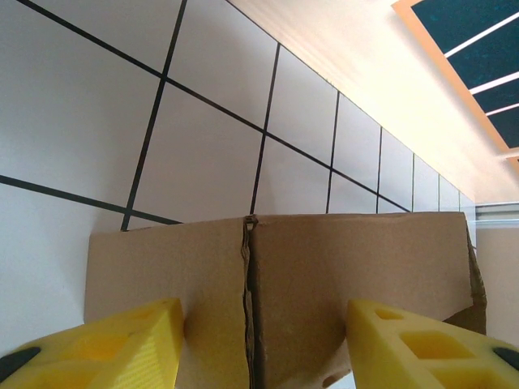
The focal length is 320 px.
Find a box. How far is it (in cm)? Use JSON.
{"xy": [263, 285], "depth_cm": 7.8}
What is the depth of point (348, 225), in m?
0.11
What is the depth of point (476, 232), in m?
0.70
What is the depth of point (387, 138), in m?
0.44
